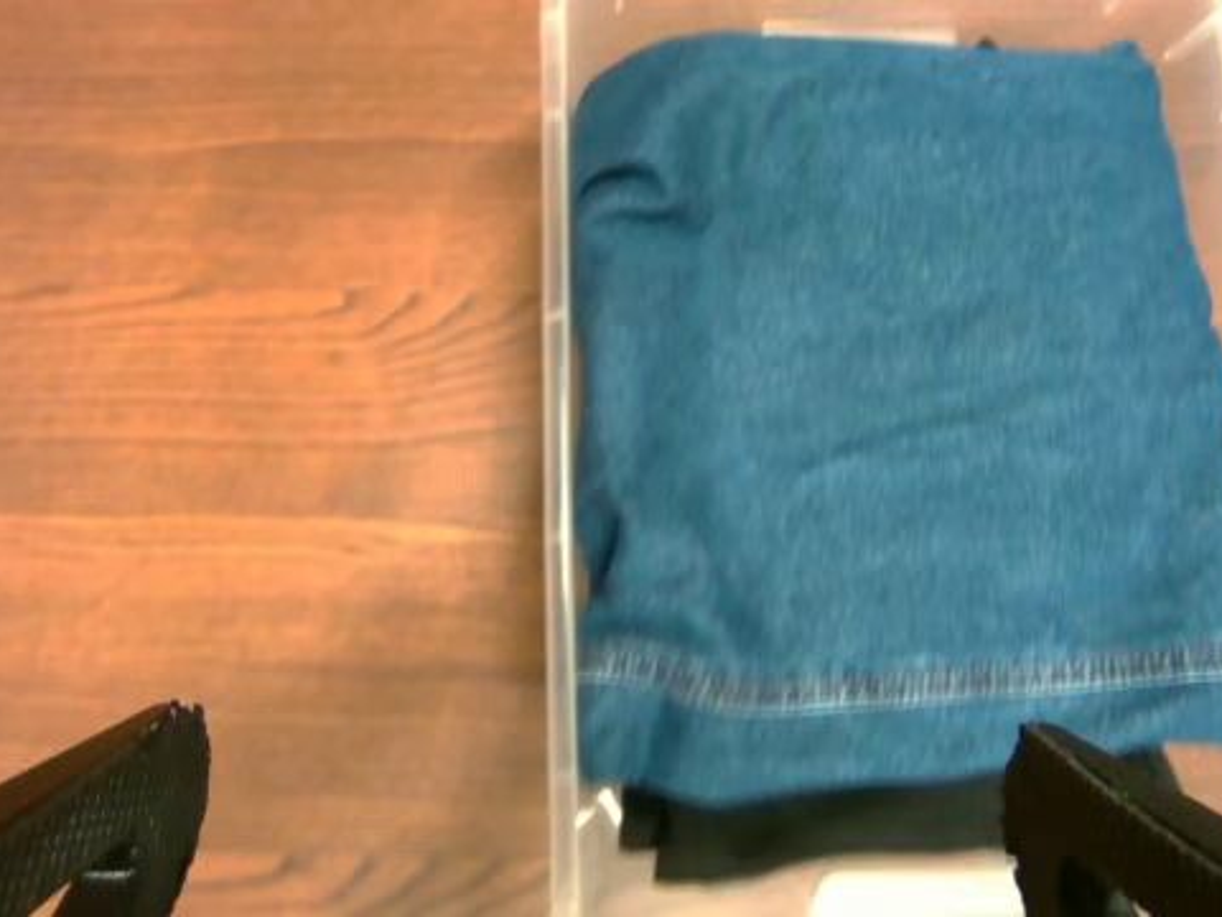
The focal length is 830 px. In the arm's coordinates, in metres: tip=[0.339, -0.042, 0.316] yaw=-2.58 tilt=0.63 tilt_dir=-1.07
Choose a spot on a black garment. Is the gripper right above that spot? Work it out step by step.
Black garment: at (854, 821)
Where the gripper would land: (574, 656)
Offset right in the image ≈ 0.110 m
Offset up in the image ≈ -0.066 m
Image right, in the arm's axes = (cos(yaw), sin(yaw)) = (cos(-2.58), sin(-2.58)) = (-0.846, -0.533)
Image up, in the arm's axes = (-sin(yaw), cos(yaw)) = (0.533, -0.846)
Move = offset right * image right + offset up * image up = 0.110 * (-0.846, -0.533) + (-0.066) * (0.533, -0.846) = (-0.128, -0.003) m
Goal = tip + move = (0.339, -0.042) + (-0.128, -0.003) = (0.211, -0.045) m
Distance to move = sqrt((-0.128)^2 + (-0.003)^2) = 0.128 m
Lined up (within 0.02 m)? 0.128 >= 0.02, so no
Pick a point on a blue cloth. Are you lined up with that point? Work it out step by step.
Blue cloth: at (902, 406)
Where the gripper would land: (574, 656)
Offset right in the image ≈ 0.125 m
Offset up in the image ≈ 0.093 m
Image right, in the arm's axes = (cos(yaw), sin(yaw)) = (cos(-2.58), sin(-2.58)) = (-0.846, -0.533)
Image up, in the arm's axes = (-sin(yaw), cos(yaw)) = (0.533, -0.846)
Move = offset right * image right + offset up * image up = 0.125 * (-0.846, -0.533) + 0.093 * (0.533, -0.846) = (-0.056, -0.145) m
Goal = tip + move = (0.339, -0.042) + (-0.056, -0.145) = (0.283, -0.187) m
Distance to move = sqrt((-0.056)^2 + (-0.145)^2) = 0.155 m
Lined up (within 0.02 m)? 0.155 >= 0.02, so no
